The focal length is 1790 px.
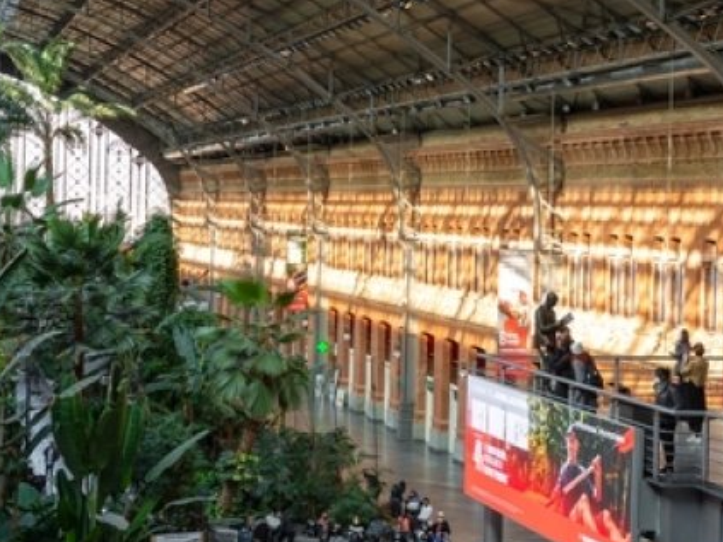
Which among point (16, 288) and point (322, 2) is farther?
point (322, 2)

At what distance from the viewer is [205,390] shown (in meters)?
35.4

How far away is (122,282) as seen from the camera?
33277mm

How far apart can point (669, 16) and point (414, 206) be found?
25137 millimetres

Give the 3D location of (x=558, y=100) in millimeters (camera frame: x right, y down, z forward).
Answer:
(4590, -3990, 42145)

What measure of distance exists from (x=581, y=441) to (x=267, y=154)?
56251mm

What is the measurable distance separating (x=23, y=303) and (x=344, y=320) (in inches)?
1211

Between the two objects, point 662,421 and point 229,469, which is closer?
point 662,421

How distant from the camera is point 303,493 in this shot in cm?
3649

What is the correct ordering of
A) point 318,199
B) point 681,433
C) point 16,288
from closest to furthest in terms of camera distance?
1. point 681,433
2. point 16,288
3. point 318,199

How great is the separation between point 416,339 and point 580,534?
1391 inches

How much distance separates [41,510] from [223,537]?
3.06 metres

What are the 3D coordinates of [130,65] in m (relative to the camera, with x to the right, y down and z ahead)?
(-9.04, -8.02, 70.11)

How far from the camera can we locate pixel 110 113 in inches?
3072

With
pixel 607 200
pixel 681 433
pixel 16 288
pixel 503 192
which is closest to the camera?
pixel 681 433

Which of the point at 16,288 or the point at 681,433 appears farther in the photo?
the point at 16,288

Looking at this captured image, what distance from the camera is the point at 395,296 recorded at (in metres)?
55.7

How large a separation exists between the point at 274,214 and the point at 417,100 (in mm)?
27653

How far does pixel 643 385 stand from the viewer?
31737 mm

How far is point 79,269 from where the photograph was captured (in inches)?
1255

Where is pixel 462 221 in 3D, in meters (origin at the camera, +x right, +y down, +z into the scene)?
(2.80, -1.37, 49.93)

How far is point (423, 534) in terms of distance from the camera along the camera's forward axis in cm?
3444

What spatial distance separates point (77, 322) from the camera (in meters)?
31.2
